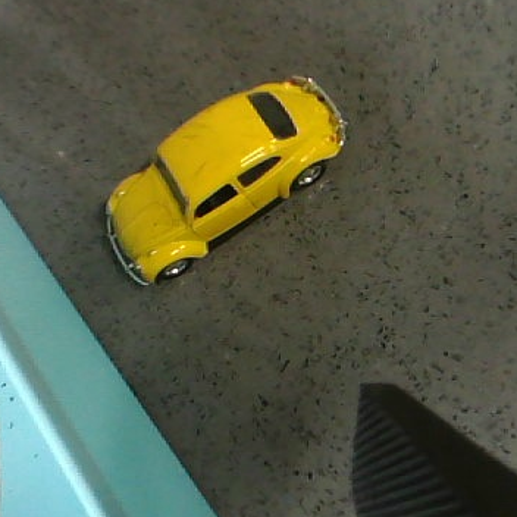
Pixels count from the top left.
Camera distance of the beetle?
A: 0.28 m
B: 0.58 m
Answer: A
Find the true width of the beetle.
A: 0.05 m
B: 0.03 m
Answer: A
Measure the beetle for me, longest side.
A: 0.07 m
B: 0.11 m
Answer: B
